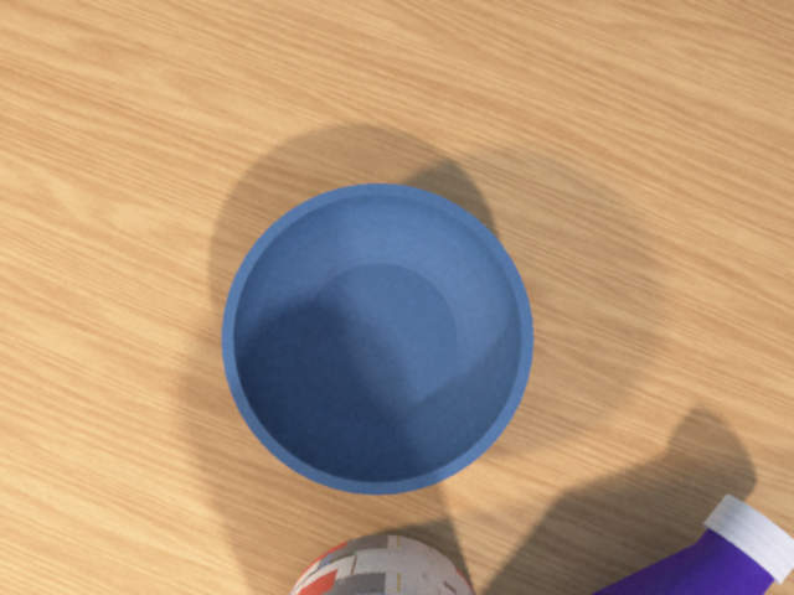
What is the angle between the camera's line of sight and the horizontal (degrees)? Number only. 84
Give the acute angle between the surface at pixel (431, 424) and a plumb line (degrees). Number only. 59
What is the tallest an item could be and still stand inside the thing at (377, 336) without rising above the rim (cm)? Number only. 2.7
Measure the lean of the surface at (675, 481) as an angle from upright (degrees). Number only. 90
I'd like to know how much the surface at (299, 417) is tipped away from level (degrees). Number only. 37
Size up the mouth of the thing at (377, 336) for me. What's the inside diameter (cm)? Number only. 9.8
